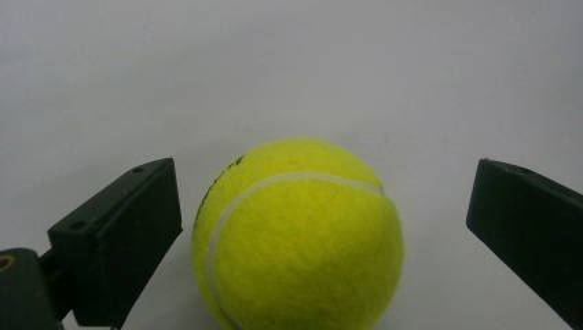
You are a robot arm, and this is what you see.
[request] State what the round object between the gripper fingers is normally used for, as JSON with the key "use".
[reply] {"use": "playing tennis"}
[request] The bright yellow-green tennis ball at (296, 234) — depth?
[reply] Approx. 7.2 cm.
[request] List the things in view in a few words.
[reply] Tennis ball, two dark gripper fingers, pale surface
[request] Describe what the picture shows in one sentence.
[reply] A bright yellow-green tennis ball sits on a plain pale surface between the two dark fingers of a gripper.
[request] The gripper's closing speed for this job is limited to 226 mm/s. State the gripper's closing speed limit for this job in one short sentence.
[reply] The closing speed limit is 226 mm/s.
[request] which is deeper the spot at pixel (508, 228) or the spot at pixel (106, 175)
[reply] The spot at pixel (106, 175).
